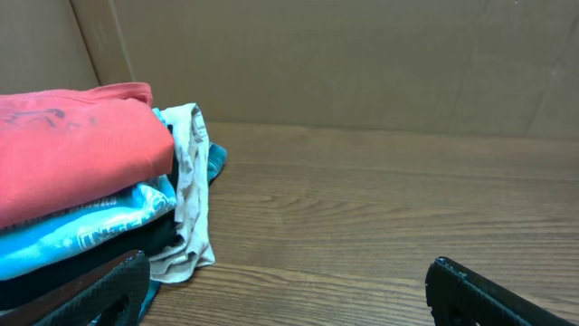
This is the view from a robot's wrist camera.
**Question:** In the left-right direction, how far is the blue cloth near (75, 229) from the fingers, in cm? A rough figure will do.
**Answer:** 16 centimetres left

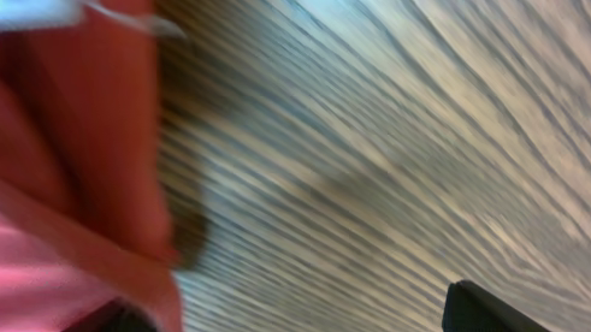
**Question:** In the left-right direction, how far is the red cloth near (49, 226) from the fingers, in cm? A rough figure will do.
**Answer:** 6 centimetres left

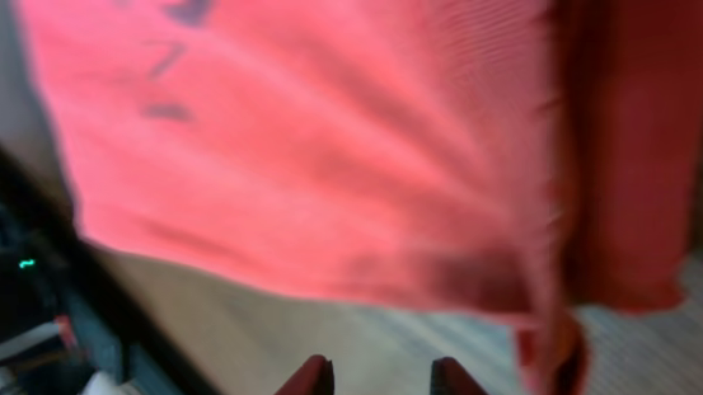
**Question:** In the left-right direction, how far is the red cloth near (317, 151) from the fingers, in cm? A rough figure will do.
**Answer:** 2 centimetres left

